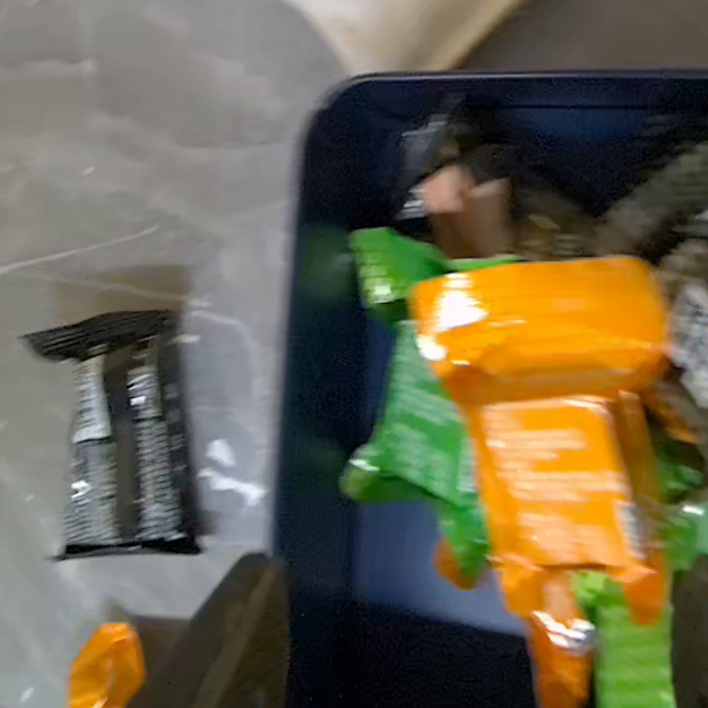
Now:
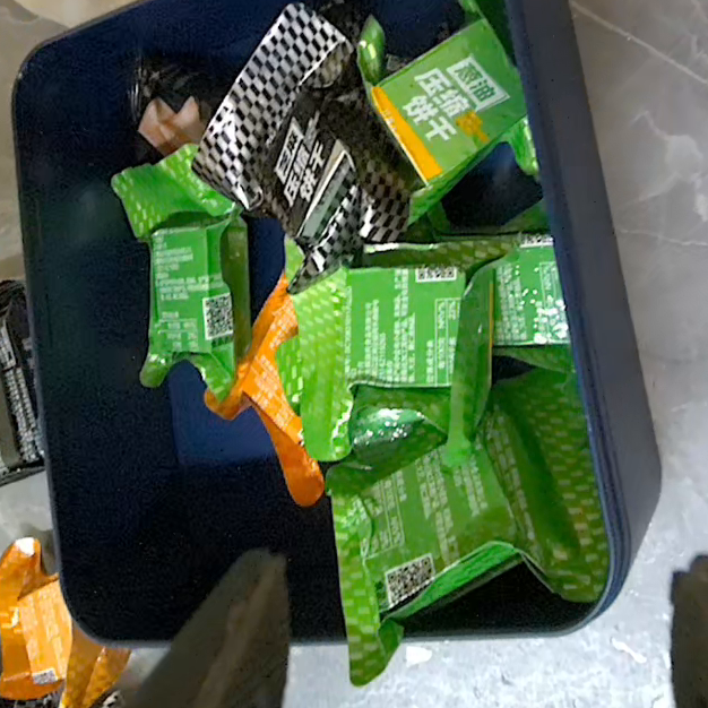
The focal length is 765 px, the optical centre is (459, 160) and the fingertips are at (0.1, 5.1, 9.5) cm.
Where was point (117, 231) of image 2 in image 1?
[347, 300]
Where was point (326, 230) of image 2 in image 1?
out of view
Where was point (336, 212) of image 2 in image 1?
out of view
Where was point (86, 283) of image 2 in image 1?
[316, 366]
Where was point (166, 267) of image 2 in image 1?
[416, 371]
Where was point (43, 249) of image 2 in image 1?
[294, 327]
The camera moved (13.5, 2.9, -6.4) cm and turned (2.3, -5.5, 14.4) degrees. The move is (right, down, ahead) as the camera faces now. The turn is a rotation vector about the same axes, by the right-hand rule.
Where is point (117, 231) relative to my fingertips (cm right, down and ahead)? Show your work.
Same point in image 1: (347, 300)
Lens distortion: small
Without the rotation = (347, 300) rotated by (-2.3, 5.5, -14.4) degrees = (462, 345)
Shift in x = 462 − 117 = 345 px
Pixels from centre = 462 − 459 = 3 px
Depth = (focal length × move right − pixels from centre × move ahead) ÷ shift = (765 × 13.5 − 3 × (-6.4)) ÷ 345 = (10327.5 − (-19.2)) ÷ 345 = 10346.7 ÷ 345 = 30.0 cm
Right of the camera ≈ -13.5 cm
Down from the camera ≈ 2.6 cm
Offset = (right, down, depth) − fingertips = (-13.5, 2.6, 30.0) − (0.1, 5.1, 9.5) = (-13.6, -2.5, 20.5) cm
Between the fingers? no
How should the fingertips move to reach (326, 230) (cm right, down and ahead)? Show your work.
Same point in image 1: out of view, so can't triangulate
Estimated depth ≈ 23.2 cm
Right of the camera = (x − centre x) × depth ÷ focal length = (326 − 459) × 23.2 ÷ 765 = -4.0 cm
Down from the camera = (y − centre y) × depth ÷ focal length = (230 − 160) × 23.2 ÷ 765 = 2.1 cm
Offset = (right, down, depth) − fingertips = (-4.0, 2.1, 23.2) − (0.1, 5.1, 9.5) = (-4.1, -3.0, 13.7) cm
Between the fingers? no
